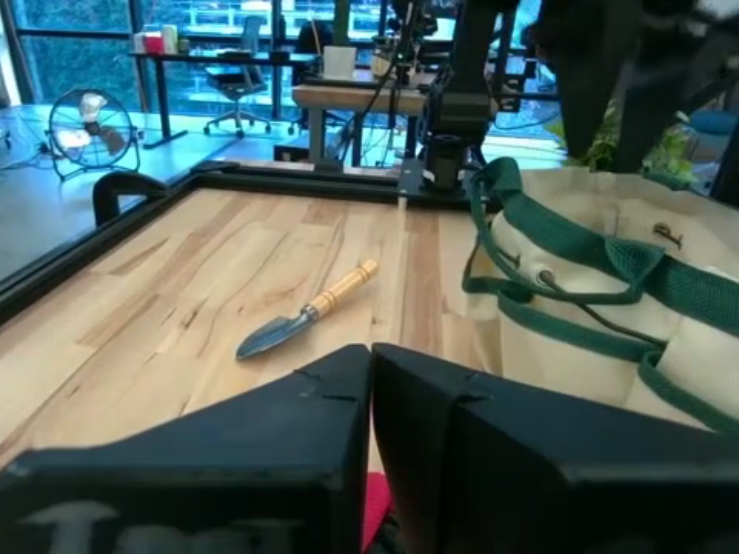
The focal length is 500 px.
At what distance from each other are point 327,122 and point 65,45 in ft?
12.549

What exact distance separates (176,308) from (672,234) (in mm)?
383

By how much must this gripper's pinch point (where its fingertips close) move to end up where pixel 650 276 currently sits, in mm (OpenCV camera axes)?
(119, -21, 112)

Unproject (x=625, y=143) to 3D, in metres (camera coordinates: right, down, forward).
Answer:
(0.156, -0.081, 0.318)

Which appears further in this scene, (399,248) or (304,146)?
(304,146)

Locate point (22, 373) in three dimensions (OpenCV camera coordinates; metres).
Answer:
(-0.251, 0.070, 0.337)

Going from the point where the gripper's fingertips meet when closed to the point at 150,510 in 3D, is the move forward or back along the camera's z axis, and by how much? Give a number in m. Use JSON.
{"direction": "back", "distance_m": 0.077}

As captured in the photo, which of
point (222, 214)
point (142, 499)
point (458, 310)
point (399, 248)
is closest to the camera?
point (142, 499)

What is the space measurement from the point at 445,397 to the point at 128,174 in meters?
0.678

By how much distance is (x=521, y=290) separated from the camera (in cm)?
28.1

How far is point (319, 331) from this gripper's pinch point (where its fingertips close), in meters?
0.315

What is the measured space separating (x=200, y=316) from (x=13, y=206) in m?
3.448

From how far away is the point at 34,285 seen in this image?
1.407ft

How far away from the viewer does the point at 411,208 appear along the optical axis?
0.726 meters

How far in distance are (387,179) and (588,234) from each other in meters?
0.543

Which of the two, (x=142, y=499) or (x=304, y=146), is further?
(x=304, y=146)

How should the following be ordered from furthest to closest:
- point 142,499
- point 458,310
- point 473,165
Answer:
1. point 473,165
2. point 458,310
3. point 142,499

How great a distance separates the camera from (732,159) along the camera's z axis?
67.6 cm

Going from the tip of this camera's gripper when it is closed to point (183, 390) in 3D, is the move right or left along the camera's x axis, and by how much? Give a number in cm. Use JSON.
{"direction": "left", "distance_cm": 13.1}

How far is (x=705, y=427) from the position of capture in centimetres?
20.7

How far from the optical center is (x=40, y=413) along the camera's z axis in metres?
0.305

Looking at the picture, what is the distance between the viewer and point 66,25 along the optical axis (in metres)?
4.400

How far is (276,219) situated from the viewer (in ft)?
2.152

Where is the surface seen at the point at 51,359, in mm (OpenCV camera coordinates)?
(-240, 62, 354)

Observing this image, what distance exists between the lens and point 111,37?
4.467m

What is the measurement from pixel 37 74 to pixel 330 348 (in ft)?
18.406

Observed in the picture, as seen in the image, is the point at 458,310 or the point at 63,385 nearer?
the point at 63,385
